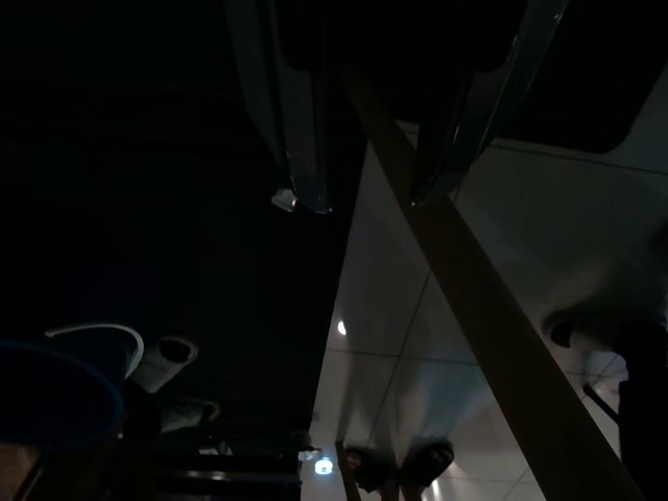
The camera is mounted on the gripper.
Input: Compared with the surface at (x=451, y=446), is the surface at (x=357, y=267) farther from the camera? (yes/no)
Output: No
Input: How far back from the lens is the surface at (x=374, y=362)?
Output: 106.4 centimeters
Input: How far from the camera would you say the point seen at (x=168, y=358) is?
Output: 100.8 centimeters
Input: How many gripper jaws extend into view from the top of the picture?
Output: Two jaws.
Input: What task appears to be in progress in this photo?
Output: No specific task is evident, as the gripper is merely held open above a dimly lit floor.
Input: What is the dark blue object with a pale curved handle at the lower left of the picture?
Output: It appears to be a bucket.
